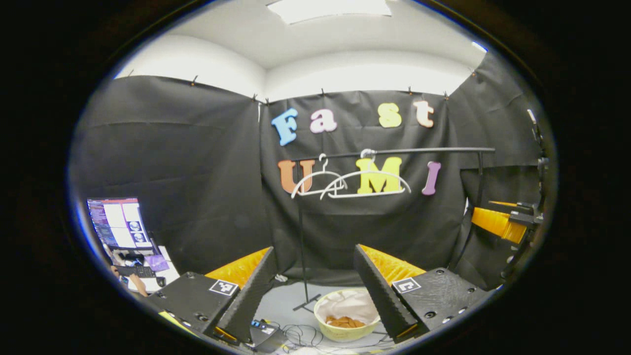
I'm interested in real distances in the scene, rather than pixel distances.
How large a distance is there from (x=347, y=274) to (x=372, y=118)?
58.72 inches

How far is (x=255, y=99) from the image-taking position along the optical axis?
3.851ft

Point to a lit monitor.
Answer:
(116, 224)

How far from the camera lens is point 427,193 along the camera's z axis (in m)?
0.951

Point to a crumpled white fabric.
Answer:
[347,303]

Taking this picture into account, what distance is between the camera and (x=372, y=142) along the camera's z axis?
1060 millimetres

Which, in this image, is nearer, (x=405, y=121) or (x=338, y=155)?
(x=338, y=155)

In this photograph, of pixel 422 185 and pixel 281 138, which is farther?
pixel 281 138

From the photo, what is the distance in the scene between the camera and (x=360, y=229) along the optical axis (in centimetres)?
110.8

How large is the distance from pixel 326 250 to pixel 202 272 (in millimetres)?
1016

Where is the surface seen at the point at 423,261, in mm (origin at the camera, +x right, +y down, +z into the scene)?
(974, 814, 979)

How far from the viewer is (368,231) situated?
43.04 inches

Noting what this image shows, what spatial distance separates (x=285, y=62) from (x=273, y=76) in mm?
316

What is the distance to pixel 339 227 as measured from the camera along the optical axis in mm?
1153

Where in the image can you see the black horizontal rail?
[429,150]

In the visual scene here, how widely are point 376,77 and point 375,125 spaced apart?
85.5 centimetres

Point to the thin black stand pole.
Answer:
(301,236)

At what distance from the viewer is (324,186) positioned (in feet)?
3.930

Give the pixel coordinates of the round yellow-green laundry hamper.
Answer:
(345, 337)

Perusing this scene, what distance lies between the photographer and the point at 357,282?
42.51 inches

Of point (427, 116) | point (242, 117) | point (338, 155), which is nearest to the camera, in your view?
point (338, 155)

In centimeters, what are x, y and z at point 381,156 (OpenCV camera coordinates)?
(48.5, -20.1, 104.5)
